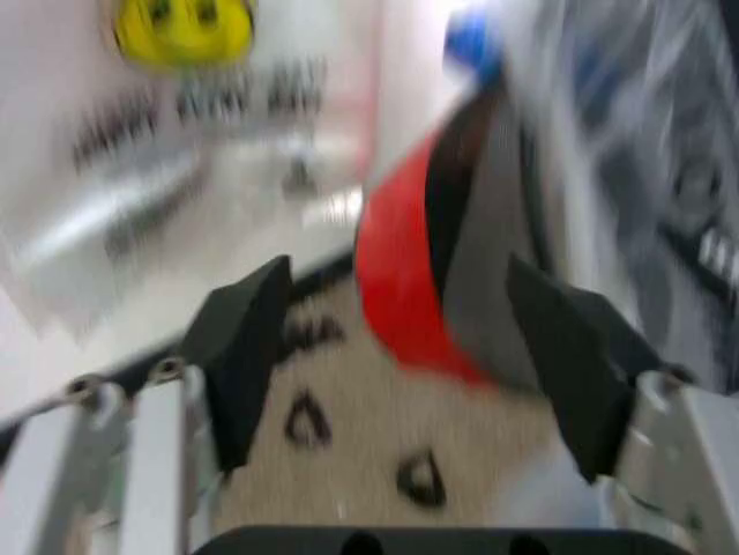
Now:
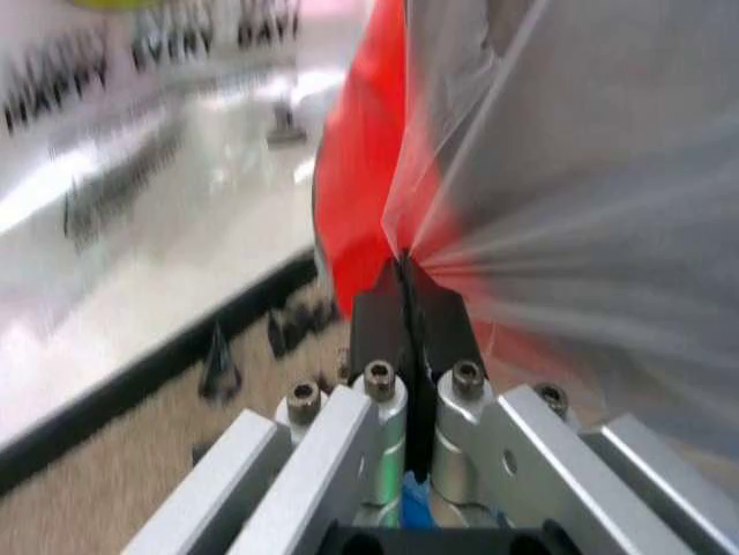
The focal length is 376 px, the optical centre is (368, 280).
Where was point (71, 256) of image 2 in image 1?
[109, 271]
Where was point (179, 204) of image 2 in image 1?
[201, 230]
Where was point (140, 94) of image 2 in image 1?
[180, 139]
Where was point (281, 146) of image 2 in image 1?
[294, 192]
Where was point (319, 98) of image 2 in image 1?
[331, 158]
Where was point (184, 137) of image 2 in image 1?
[212, 176]
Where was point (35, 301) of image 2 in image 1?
[77, 307]
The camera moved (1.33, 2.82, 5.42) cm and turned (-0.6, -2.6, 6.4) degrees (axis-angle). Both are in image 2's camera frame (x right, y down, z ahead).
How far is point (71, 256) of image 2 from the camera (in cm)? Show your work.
In image 1: (109, 271)
Lens distortion: small
Without the rotation = (109, 271) rotated by (0.6, 2.6, -6.4) degrees = (134, 295)
Shift in x = 134 - 71 = 63 px
Pixels from centre = 134 - 368 = -234 px
Depth = (focal length · move right - pixels from centre · move ahead) / shift = (376 · 1.33 - (-234) · 5.42) / 63 = (500.08 - (-1268.28)) / 63 = 1768.36 / 63 = 28.1 cm
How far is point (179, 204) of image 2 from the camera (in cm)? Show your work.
In image 1: (201, 230)
Lens distortion: small, but non-square pixels can throw off triangulation
Estimated depth ≈ 34.1 cm
